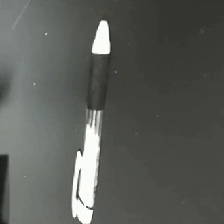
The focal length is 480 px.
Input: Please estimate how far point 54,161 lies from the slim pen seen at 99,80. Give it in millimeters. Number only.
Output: 60
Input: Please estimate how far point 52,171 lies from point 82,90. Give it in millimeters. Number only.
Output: 58
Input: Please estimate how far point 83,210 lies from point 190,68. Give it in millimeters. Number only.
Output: 116
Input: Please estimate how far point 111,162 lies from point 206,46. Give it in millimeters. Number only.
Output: 94
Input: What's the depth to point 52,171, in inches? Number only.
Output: 12.4
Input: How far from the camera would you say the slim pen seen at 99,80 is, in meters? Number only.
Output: 0.306
